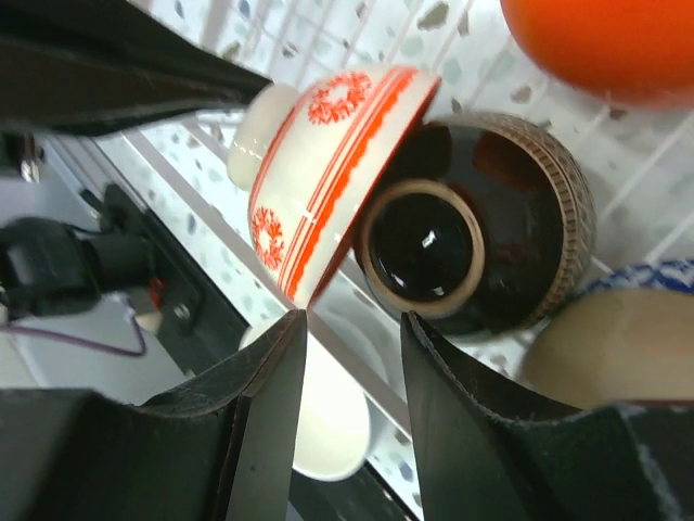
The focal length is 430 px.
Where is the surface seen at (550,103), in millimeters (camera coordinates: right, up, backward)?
(103, 86, -223)

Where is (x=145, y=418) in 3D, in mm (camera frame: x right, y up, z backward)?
(-21, -15, -42)

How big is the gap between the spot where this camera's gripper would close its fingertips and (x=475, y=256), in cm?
5.0

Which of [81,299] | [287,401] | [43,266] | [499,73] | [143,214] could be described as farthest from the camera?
[143,214]

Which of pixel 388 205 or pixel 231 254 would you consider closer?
pixel 388 205

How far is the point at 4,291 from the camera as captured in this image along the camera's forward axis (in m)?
0.340

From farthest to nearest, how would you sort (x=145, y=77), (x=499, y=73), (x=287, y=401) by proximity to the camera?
(x=499, y=73) → (x=145, y=77) → (x=287, y=401)

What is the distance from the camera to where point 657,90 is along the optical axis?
0.457 ft

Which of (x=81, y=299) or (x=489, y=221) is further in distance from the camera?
(x=81, y=299)

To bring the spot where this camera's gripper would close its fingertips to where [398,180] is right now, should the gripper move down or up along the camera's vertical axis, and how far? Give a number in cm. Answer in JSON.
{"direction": "up", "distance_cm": 5.1}

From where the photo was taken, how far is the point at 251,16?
330 millimetres

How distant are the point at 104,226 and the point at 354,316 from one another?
358mm

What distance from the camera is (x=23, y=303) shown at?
0.352m

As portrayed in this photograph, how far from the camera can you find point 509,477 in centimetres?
5.4

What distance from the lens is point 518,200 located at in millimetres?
155

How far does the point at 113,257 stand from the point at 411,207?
37.0 centimetres

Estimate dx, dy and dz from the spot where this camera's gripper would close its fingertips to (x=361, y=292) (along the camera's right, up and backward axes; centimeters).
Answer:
(0.6, -0.1, -17.1)

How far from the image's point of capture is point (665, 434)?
1.25 inches

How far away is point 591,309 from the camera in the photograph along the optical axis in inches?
6.26

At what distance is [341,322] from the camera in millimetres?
331

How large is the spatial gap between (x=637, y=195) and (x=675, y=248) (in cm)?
3.1

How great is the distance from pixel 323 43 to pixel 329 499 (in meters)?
0.376

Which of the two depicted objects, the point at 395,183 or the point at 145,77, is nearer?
the point at 145,77

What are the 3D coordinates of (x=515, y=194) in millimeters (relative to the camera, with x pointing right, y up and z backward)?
(58, 26, -155)

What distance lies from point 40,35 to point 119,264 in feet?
1.179

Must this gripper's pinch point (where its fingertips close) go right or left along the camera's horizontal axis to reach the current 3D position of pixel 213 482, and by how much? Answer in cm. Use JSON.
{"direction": "left", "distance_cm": 1.9}

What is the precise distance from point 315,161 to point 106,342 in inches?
22.64
